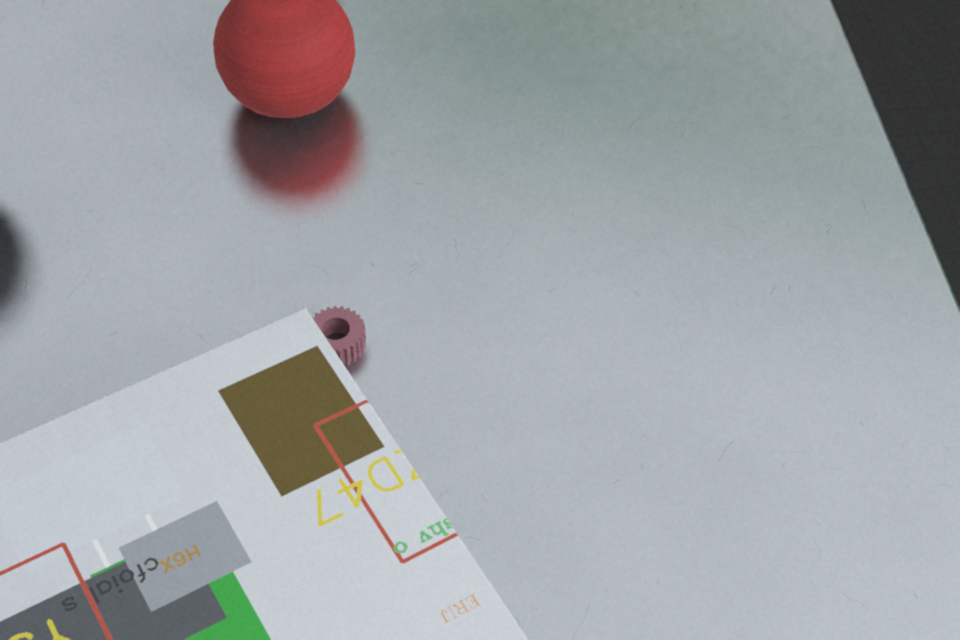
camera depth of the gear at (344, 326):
639 millimeters.
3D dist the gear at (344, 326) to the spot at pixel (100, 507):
150 millimeters.
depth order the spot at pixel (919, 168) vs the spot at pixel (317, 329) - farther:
The spot at pixel (919, 168).
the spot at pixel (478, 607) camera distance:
501 millimeters.
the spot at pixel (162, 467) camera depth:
533 millimeters.
